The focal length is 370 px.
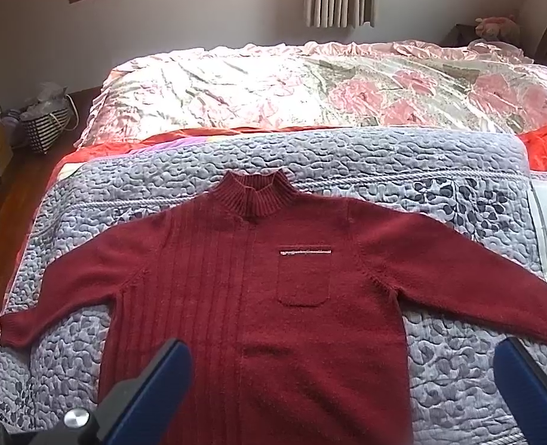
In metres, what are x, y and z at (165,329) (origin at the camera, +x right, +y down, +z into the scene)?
(-0.171, 0.160, 0.531)

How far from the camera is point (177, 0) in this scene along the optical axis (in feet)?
5.893

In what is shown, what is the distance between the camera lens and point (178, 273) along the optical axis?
0.592 meters

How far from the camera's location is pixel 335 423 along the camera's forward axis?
416 mm

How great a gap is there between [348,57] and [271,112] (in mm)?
458

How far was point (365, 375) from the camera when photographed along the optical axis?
0.451m

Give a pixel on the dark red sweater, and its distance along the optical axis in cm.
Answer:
(257,327), 51.6 cm

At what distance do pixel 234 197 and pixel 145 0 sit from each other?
182.9 cm

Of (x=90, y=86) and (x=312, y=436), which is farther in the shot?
(x=90, y=86)

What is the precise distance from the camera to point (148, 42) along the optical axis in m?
1.993

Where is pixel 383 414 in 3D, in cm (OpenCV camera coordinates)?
(13.6, 25.0, 41.4)

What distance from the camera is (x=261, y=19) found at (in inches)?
74.67

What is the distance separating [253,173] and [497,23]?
72.76 inches

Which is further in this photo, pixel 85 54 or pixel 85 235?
pixel 85 54

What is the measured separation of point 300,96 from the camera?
1.258 metres

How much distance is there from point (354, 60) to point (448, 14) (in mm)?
995

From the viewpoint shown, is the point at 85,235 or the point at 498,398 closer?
the point at 498,398

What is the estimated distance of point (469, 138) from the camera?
658mm
